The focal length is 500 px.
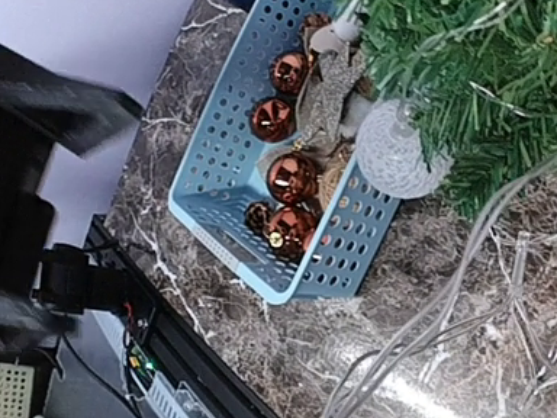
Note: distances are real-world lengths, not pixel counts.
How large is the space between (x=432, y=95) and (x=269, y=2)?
32.3cm

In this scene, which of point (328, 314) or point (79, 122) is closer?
point (79, 122)

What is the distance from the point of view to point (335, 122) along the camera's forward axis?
0.37 meters

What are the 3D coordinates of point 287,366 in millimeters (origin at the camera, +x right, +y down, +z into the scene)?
(8, 144, 441)

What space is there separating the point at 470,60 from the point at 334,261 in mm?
239

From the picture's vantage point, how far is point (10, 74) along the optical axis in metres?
0.16

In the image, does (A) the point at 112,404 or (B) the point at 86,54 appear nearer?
(A) the point at 112,404

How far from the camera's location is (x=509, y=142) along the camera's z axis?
20.5 cm

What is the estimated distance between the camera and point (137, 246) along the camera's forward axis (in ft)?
2.30

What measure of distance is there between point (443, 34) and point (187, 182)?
0.38 metres

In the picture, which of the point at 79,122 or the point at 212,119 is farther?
the point at 212,119

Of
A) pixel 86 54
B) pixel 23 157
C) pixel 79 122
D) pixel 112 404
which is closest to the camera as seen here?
pixel 79 122

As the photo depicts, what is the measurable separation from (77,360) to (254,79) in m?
0.57

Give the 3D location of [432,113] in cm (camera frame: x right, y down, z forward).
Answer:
(6.6, -4.1, 20.5)

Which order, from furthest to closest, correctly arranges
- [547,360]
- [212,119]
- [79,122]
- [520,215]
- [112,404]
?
1. [112,404]
2. [212,119]
3. [520,215]
4. [547,360]
5. [79,122]

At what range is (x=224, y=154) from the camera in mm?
506

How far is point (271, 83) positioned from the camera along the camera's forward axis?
0.49 meters

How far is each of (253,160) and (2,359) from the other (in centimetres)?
63.7

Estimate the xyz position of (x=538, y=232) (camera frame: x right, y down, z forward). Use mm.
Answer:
(175, 16, 303)

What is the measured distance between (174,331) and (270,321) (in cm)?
16.9

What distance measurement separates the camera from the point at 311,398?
412 millimetres

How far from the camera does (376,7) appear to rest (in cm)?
16.0

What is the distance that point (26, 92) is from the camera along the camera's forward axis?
16.4cm
